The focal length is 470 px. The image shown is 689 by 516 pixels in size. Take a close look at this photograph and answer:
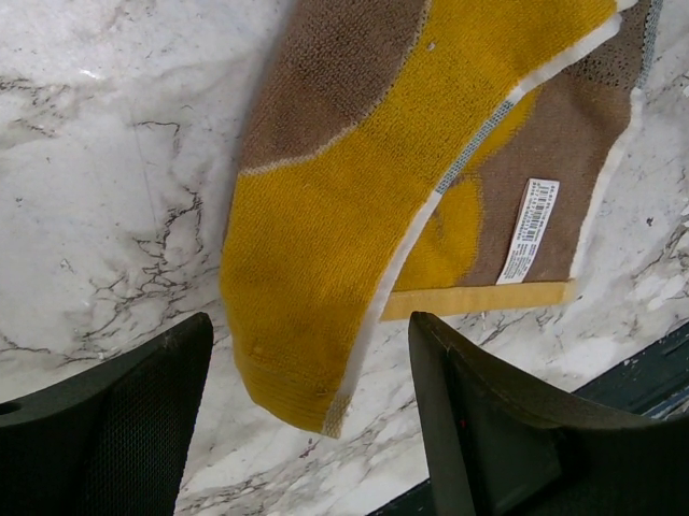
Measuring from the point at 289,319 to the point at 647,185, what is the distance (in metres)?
0.199

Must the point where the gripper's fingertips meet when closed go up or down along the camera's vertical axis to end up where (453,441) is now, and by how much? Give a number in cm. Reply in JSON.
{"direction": "down", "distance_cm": 1.8}

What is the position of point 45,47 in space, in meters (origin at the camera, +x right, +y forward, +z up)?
(-0.095, 0.146, 0.067)

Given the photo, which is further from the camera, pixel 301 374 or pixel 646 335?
pixel 646 335

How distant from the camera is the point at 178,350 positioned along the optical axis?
111 millimetres

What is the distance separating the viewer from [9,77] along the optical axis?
146 mm

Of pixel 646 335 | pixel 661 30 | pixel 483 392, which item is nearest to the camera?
pixel 483 392

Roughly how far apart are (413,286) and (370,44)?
4.23 inches

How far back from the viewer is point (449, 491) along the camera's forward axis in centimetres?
10.3

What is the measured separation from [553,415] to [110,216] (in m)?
0.162

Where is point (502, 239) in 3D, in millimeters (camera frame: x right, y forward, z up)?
(75, 224, 9)

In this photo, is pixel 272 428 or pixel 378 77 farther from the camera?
pixel 272 428

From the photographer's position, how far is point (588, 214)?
9.21 inches

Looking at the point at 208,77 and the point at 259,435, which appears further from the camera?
the point at 259,435

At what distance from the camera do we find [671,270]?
0.273 meters

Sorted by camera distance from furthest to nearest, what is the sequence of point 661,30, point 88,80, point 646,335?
point 646,335 > point 661,30 > point 88,80

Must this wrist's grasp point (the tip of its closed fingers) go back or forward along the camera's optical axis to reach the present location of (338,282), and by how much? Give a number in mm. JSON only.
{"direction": "forward", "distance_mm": 36}

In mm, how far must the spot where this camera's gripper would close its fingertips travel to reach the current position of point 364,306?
37

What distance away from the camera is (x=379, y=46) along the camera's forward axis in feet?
0.548

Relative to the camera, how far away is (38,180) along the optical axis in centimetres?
16.0

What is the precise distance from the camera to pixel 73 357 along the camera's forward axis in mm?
191

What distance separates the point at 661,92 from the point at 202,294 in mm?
229

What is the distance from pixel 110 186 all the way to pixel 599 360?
285 mm

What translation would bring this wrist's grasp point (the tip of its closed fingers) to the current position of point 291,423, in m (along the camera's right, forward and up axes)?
(-0.007, 0.009, -0.036)

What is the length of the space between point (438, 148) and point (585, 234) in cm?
10.2

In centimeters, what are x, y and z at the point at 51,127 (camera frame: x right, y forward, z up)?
(-10.0, 15.5, 4.4)

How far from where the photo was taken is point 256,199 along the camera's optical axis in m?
0.172
